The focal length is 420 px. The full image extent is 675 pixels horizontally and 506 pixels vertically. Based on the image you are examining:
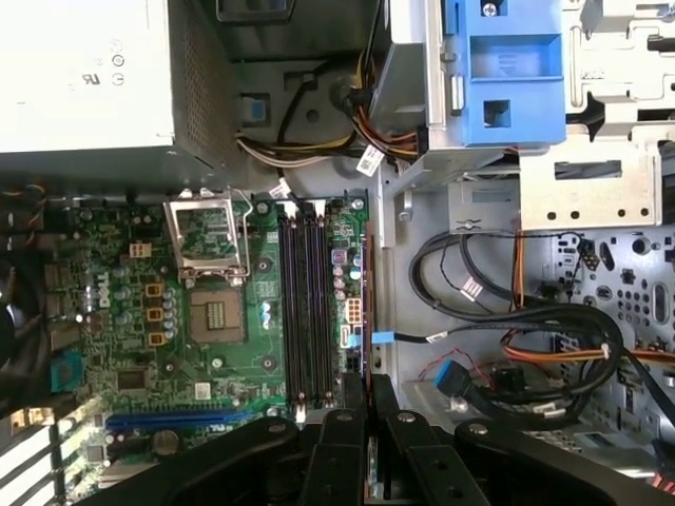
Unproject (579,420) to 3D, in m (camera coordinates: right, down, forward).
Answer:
(0.145, 0.097, 0.248)

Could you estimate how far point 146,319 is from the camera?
31.4 centimetres

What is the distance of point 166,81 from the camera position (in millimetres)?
170

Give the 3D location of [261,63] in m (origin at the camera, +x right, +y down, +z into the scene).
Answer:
(-0.060, -0.150, 0.320)

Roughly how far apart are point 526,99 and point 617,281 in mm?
164

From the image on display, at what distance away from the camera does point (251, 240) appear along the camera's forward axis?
315mm

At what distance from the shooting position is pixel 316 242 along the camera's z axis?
0.310 m

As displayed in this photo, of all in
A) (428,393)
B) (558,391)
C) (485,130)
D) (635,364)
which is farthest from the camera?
(428,393)

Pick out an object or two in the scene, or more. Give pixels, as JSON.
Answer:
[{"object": "cables", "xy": [316, 149]}]

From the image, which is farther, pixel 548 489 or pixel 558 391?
pixel 558 391

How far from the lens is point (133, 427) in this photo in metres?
0.312

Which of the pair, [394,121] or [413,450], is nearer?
[413,450]

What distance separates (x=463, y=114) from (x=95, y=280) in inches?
11.24

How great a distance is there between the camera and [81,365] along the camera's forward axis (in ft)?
1.032

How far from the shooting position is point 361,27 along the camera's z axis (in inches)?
10.47

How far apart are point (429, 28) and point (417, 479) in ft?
0.531

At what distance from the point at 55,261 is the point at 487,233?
0.314 meters

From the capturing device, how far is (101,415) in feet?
1.037
